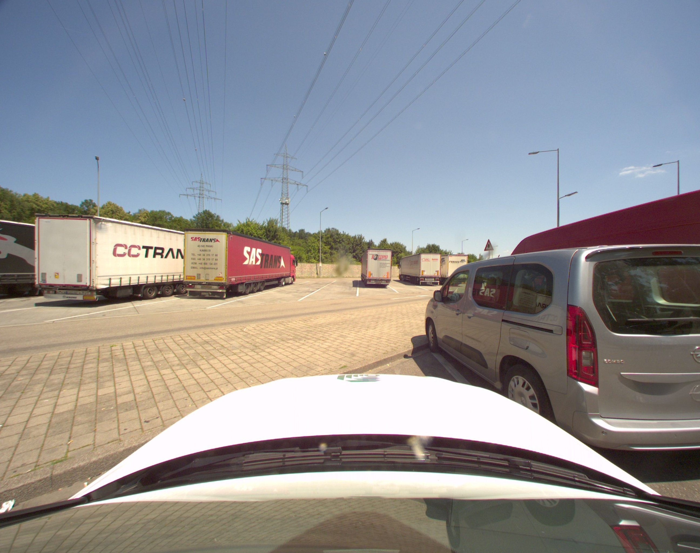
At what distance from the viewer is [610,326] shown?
1.94m

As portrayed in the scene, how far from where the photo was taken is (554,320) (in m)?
2.15

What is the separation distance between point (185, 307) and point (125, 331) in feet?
18.8

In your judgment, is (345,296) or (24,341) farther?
(345,296)

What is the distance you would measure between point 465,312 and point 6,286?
2240cm

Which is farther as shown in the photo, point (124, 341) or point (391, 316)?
point (391, 316)

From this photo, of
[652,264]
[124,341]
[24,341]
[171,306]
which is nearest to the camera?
[652,264]

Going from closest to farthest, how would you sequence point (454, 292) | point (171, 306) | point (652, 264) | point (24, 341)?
1. point (652, 264)
2. point (454, 292)
3. point (24, 341)
4. point (171, 306)

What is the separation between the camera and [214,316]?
31.6 ft

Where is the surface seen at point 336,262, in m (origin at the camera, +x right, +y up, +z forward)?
(-3.74, 2.47, 53.99)

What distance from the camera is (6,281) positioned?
13357 millimetres

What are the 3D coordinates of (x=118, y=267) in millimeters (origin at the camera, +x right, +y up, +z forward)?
(-11374, 337, 12596)

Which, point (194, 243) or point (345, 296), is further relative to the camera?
point (345, 296)

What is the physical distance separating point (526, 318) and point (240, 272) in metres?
16.8

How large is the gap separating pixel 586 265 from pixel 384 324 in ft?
18.2

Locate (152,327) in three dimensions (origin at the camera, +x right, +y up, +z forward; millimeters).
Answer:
(-5827, -1498, 7529)

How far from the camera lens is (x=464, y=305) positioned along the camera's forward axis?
3761mm

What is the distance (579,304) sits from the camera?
207 centimetres

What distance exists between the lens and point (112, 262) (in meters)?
12.3

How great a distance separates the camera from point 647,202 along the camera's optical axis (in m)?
3.68

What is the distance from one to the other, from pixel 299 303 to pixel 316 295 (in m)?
4.30

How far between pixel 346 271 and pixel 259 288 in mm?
33857

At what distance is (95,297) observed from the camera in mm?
11643
